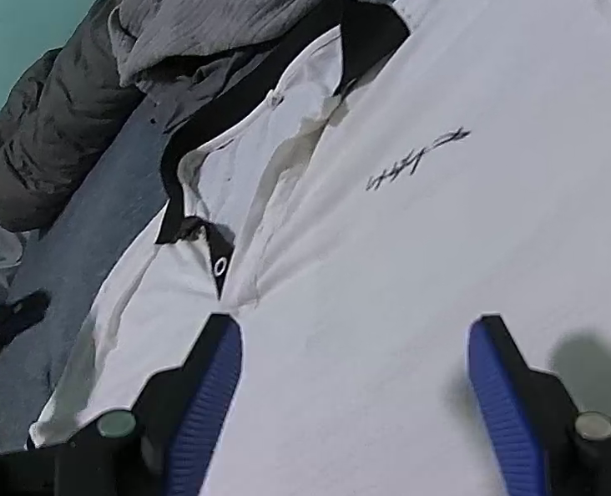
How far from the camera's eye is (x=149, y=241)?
0.45 meters

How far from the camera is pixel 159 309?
370 mm

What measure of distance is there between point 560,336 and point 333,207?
14.2 cm

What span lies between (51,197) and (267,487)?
3.084 feet

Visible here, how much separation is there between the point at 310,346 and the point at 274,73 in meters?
0.25

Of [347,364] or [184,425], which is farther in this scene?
[347,364]

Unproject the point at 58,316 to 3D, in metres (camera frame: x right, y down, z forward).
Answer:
(-0.350, 0.102, 0.664)

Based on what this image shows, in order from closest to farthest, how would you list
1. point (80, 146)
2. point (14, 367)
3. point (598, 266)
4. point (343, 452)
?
point (598, 266) → point (343, 452) → point (14, 367) → point (80, 146)

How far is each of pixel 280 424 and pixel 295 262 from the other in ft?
0.27

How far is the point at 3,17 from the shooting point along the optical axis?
1.08m

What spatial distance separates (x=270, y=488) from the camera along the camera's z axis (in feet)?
0.66

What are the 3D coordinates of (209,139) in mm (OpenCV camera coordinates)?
(-84, -93, 436)

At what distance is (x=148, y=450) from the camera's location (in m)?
0.08

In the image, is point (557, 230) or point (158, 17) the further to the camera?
point (158, 17)

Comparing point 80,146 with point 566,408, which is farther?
point 80,146

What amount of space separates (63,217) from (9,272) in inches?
16.80

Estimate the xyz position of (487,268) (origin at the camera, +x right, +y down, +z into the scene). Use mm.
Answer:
(61, 8, 168)

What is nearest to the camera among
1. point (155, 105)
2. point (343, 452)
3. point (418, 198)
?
point (343, 452)

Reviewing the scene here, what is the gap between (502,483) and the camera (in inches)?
5.09

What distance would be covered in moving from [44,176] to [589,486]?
1.06 metres

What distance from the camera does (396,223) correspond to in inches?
8.43

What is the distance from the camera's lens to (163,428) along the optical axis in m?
0.08

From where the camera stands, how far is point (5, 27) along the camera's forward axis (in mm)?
1108
